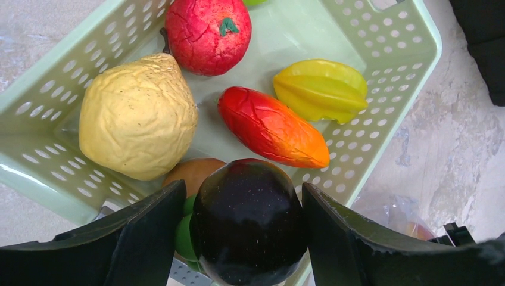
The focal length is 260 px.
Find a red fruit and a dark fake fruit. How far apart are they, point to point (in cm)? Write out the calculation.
Red fruit: at (207, 24), depth ≈ 16.7 cm
Dark fake fruit: at (248, 226), depth ≈ 10.7 cm
Difference across the image ≈ 11.6 cm
Depth difference = 16.7 − 10.7 = 6.0 cm
Straight-line distance = √(difference across the image² + depth difference²) = √(11.6² + 6.0²) = 13.1 cm
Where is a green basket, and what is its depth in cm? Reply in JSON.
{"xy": [385, 41], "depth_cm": 27.1}
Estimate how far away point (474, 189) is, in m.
0.447
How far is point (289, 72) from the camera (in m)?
0.230
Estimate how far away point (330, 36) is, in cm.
28.8
